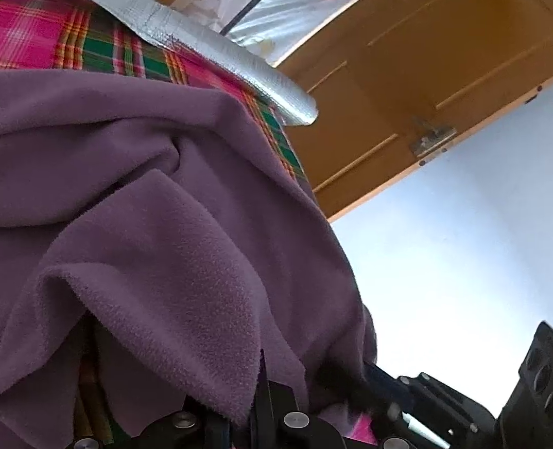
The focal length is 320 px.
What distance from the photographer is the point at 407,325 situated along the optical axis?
3.742 feet

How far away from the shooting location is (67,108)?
0.389 ft

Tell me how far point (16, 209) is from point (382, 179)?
1.10 meters

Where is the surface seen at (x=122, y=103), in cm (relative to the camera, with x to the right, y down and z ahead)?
(-7.2, -6.2, 13.4)

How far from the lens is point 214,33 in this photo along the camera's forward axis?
424 millimetres

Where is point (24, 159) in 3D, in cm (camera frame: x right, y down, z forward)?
(-11.1, -3.5, 10.9)

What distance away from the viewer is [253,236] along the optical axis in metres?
0.15

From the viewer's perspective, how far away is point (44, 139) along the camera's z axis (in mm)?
115

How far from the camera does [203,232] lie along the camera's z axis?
4.01 inches

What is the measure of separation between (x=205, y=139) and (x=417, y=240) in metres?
1.19

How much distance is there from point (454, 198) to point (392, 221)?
0.28m

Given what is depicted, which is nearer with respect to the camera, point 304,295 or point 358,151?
point 304,295

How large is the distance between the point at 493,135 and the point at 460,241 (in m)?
0.46

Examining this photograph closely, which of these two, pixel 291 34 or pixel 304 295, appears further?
pixel 291 34

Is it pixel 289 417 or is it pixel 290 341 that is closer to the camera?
pixel 289 417

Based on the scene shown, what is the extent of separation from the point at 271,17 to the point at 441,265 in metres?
1.45

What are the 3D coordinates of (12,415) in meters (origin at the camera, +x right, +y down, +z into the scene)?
(-0.090, 0.062, 0.065)

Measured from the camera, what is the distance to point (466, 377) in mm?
929

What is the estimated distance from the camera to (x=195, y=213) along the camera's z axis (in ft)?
0.35

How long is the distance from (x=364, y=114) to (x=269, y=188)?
46.34 inches

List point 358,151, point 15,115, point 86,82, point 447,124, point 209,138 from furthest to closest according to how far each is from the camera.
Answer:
point 358,151
point 447,124
point 209,138
point 86,82
point 15,115

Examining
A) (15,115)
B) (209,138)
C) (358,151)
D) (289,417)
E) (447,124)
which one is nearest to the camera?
(289,417)

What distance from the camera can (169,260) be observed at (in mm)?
95
